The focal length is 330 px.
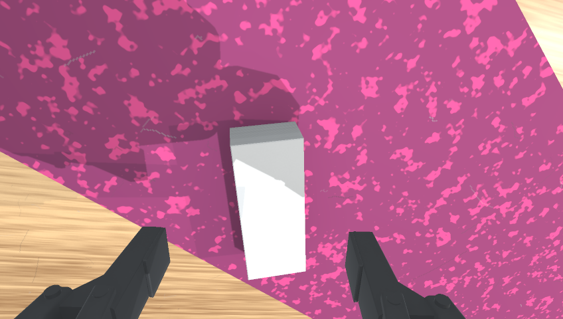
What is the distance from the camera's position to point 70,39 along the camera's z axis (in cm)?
14.2

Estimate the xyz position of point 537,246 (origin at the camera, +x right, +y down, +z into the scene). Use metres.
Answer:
(0.199, 0.067, 0.256)

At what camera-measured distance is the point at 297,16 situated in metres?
0.152

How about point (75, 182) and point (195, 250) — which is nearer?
point (75, 182)

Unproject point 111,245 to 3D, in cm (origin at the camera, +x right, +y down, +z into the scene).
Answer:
(-10.2, 5.2, 19.8)

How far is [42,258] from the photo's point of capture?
0.194 m

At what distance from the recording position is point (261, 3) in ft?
0.482

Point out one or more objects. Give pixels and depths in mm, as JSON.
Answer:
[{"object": "block", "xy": [270, 197], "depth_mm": 169}]

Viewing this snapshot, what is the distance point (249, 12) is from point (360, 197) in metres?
0.125

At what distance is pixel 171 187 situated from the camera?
0.183m

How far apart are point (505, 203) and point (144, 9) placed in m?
0.250

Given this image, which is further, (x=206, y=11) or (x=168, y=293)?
(x=168, y=293)

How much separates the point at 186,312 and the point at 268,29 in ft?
0.647

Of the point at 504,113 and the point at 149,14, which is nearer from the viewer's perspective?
the point at 149,14

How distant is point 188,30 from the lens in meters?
0.147

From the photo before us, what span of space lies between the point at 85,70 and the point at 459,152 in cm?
20.8

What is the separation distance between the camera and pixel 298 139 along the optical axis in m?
0.156

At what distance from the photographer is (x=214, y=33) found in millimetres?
150
